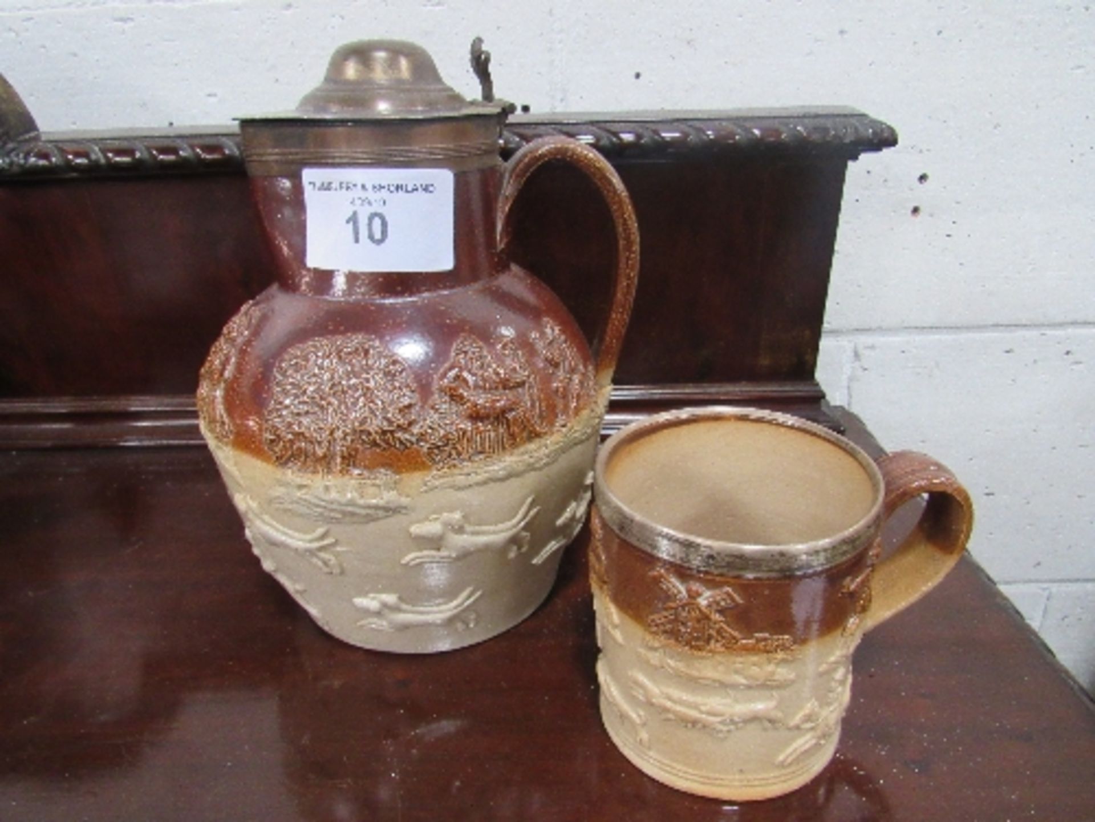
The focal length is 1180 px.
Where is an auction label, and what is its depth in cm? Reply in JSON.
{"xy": [379, 219], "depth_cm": 45.6}
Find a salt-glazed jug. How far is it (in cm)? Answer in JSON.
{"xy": [408, 361], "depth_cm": 45.1}
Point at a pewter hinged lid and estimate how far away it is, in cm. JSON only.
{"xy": [389, 88], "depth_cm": 45.8}
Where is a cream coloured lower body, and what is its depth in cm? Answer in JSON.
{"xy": [416, 539], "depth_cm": 46.5}
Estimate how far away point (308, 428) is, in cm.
44.9
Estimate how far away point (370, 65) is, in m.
0.462
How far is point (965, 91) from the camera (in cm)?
65.5
